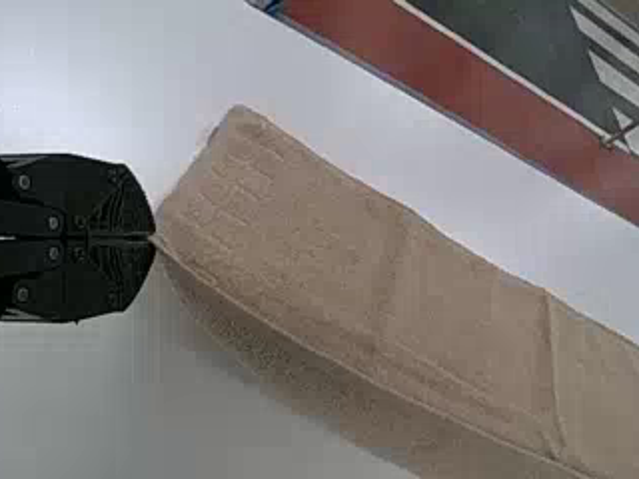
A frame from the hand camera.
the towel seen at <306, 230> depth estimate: 39.3 centimeters
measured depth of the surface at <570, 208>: 65.1 centimeters
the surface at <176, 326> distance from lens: 29.6 centimeters
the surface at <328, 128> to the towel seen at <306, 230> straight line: 14.4 centimeters
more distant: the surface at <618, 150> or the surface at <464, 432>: the surface at <618, 150>
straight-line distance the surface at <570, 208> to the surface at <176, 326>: 59.7 centimeters
